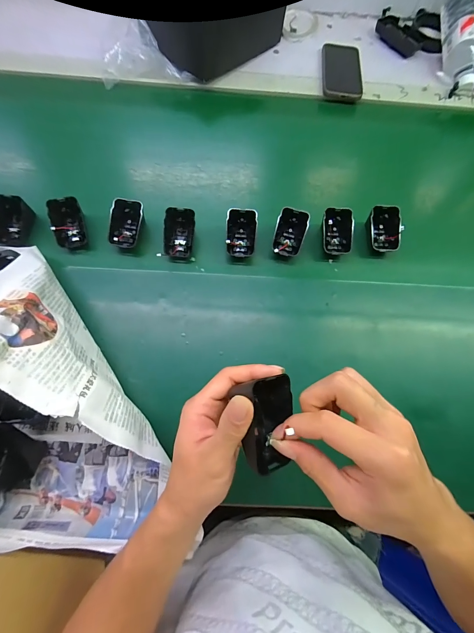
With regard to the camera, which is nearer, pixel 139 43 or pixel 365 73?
pixel 139 43

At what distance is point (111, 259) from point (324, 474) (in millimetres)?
396

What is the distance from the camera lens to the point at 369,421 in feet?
0.602

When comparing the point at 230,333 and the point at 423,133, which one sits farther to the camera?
the point at 423,133

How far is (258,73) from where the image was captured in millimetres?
571

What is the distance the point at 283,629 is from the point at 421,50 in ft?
3.151

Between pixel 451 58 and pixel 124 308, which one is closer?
pixel 124 308

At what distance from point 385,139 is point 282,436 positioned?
82.0 cm

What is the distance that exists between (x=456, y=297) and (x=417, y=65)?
0.535 meters

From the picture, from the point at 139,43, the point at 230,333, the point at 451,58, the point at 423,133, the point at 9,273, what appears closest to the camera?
the point at 9,273

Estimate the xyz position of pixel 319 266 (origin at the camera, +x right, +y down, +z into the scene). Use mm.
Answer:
(127, -77, 435)

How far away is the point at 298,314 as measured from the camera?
16.22 inches

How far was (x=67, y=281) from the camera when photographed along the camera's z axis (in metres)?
0.405

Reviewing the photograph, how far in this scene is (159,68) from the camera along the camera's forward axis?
526mm

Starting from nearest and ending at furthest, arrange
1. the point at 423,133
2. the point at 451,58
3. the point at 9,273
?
1. the point at 9,273
2. the point at 451,58
3. the point at 423,133

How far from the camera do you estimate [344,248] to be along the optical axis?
1.409 ft

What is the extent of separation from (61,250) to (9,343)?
0.809 feet

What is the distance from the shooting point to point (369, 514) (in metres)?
0.181

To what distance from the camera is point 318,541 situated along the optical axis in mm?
338

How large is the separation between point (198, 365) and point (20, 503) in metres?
0.259

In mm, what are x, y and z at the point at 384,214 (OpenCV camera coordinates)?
(224, -155, 426)

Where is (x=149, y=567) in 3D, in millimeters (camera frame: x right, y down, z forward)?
(-71, 205, 230)

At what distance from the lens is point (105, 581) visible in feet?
0.820
